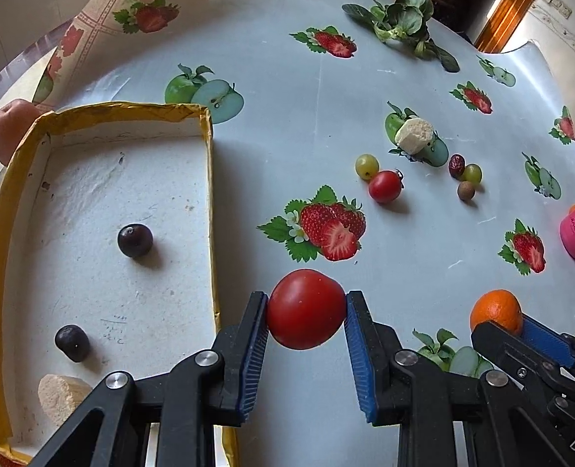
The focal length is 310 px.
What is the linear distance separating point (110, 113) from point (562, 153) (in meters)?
0.699

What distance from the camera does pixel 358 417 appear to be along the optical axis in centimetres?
18.8

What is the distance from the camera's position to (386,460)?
0.171 meters

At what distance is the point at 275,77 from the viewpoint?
12.49 inches

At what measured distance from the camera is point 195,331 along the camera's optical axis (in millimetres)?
203

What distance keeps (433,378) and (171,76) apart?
36.1 cm

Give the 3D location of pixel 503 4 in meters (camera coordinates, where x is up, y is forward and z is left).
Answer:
(1.591, 1.259, -1.481)

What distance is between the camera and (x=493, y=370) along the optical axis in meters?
0.064

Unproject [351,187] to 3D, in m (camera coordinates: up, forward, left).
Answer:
(0.044, 0.288, -0.062)

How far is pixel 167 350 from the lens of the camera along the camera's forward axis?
19.3 centimetres

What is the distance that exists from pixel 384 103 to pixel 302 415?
0.338m

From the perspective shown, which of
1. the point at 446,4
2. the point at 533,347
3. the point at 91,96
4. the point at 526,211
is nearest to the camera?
the point at 533,347

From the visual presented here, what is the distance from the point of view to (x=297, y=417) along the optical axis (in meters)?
0.186

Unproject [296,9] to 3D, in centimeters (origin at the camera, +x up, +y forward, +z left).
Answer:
(32.2, 35.6, -0.9)

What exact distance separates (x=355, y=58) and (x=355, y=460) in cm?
43.6

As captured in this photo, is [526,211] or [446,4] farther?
[446,4]

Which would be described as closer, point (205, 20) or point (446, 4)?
point (205, 20)

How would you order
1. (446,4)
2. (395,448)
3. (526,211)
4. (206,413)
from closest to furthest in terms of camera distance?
1. (206,413)
2. (395,448)
3. (526,211)
4. (446,4)

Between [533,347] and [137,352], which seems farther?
[137,352]

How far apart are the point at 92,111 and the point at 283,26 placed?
266 mm

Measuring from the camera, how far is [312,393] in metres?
0.196

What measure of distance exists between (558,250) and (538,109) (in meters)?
0.322

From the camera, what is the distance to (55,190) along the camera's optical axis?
226 millimetres
